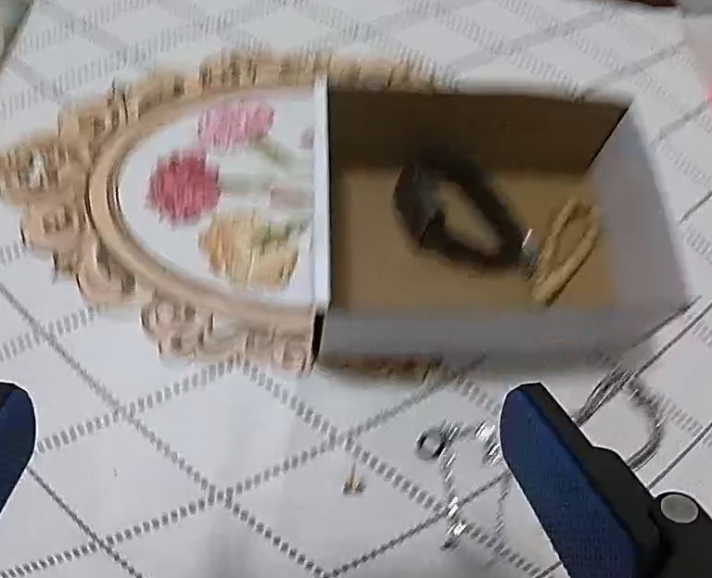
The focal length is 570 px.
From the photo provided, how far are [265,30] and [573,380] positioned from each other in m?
0.301

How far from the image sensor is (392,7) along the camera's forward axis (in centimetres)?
38.4

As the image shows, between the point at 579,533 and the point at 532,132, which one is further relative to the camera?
the point at 532,132

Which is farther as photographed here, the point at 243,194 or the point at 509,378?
the point at 243,194

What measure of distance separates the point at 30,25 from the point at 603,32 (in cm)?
46.1

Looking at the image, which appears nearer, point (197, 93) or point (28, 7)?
point (197, 93)

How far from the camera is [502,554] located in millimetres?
252

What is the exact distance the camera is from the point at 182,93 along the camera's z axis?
1.104 ft

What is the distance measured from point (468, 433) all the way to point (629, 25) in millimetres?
367

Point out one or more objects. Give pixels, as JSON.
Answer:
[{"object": "black band", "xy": [454, 208]}]

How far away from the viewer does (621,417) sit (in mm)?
284

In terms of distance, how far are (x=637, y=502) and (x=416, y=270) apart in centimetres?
23.0

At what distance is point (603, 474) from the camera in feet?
0.275

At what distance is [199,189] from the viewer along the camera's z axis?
0.311 metres

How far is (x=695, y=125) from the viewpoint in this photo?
37.2cm

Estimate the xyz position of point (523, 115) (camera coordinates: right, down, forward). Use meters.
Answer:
(0.093, -0.090, 0.288)

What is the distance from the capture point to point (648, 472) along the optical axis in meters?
0.273

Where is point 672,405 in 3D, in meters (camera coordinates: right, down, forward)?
(0.184, 0.071, 0.288)
